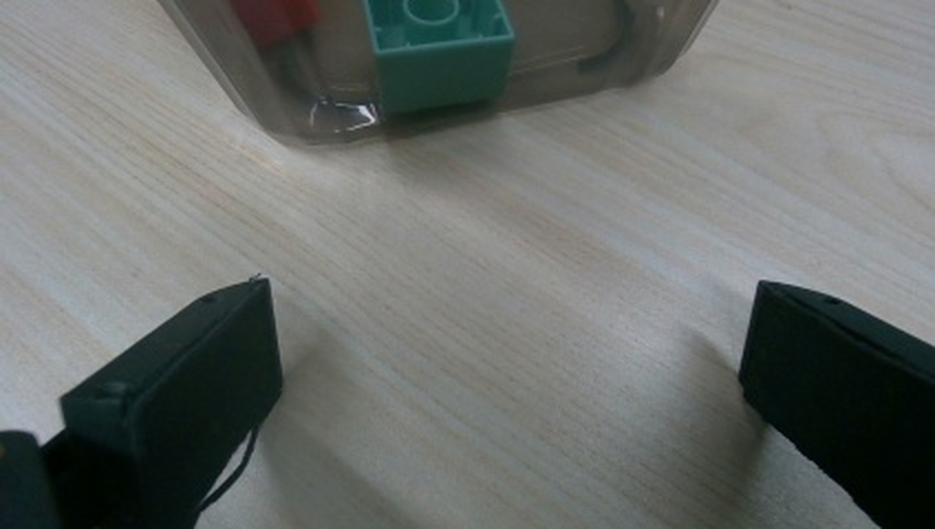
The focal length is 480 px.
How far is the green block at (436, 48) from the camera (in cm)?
10.4
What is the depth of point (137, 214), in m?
0.12
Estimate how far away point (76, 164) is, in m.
0.12
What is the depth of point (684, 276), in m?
0.11
